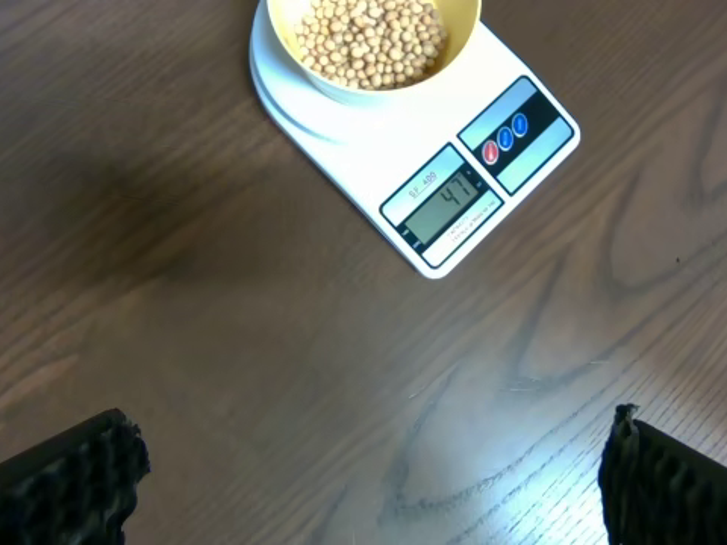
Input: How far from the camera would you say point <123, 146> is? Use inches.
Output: 13.5 inches.
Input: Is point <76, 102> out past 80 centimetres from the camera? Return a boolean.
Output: False
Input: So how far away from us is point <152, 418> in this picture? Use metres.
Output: 0.319 metres.
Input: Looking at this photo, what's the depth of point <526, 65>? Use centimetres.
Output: 35.9 centimetres.
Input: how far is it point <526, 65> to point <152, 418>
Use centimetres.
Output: 35.8 centimetres.
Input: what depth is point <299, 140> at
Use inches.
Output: 12.8 inches.
